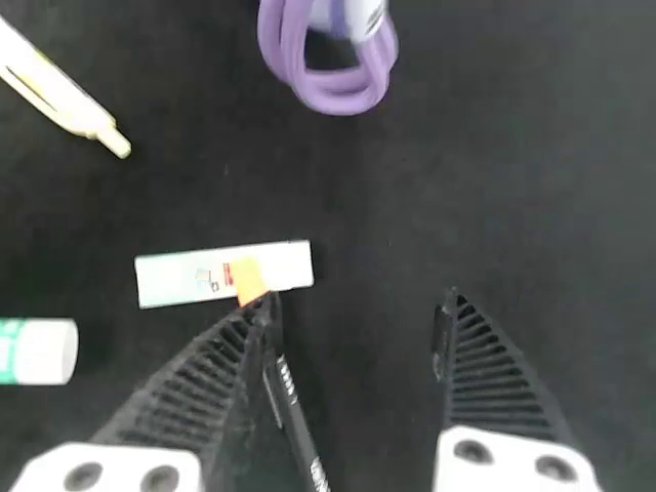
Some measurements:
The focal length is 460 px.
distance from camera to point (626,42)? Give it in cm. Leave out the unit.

24.1

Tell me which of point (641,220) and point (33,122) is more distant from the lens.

point (641,220)

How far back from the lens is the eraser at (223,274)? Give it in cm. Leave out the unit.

16.6

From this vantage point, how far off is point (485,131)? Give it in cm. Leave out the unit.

21.0

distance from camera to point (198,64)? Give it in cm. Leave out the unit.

18.2

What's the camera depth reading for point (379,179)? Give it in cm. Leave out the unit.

19.3

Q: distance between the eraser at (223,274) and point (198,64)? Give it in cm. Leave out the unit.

8.4

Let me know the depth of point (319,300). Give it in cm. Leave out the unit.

17.9

